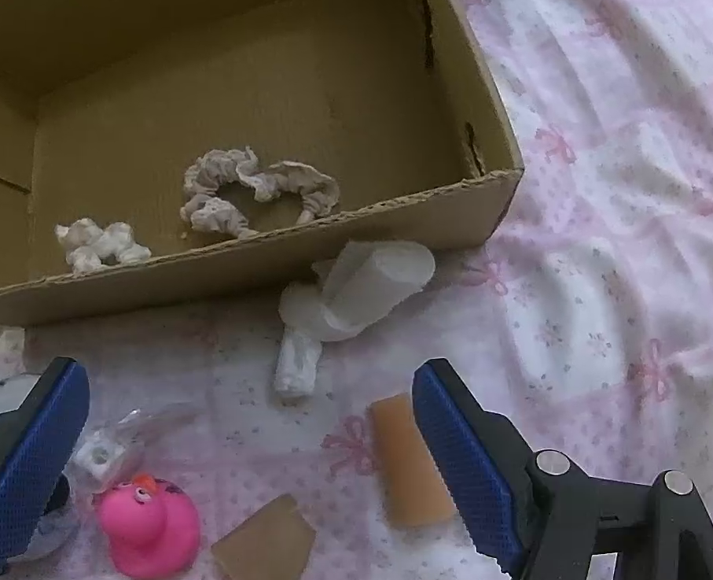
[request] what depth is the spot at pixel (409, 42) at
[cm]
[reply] 24.2 centimetres
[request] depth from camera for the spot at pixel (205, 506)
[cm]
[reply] 19.5 centimetres
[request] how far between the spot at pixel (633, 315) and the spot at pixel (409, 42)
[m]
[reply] 0.181 metres
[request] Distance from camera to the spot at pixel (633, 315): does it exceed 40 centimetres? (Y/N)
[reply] N
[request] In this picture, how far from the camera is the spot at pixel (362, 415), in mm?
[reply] 193 millimetres
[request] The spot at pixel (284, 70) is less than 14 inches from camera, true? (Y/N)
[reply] Y
